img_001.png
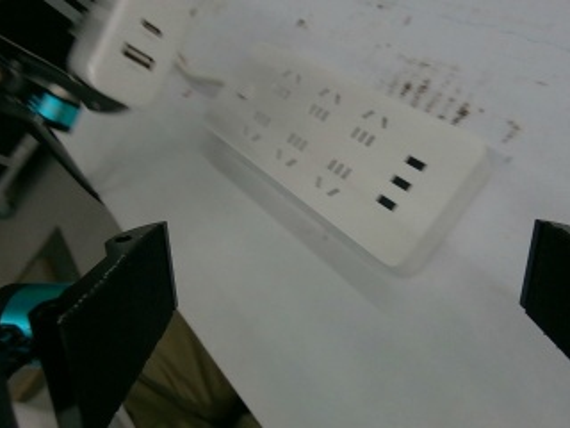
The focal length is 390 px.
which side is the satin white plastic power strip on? Right
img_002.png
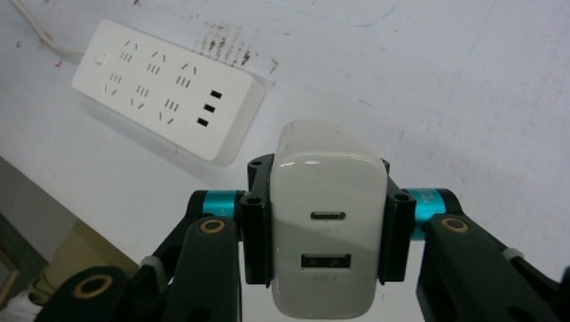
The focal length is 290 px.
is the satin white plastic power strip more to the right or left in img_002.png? Left
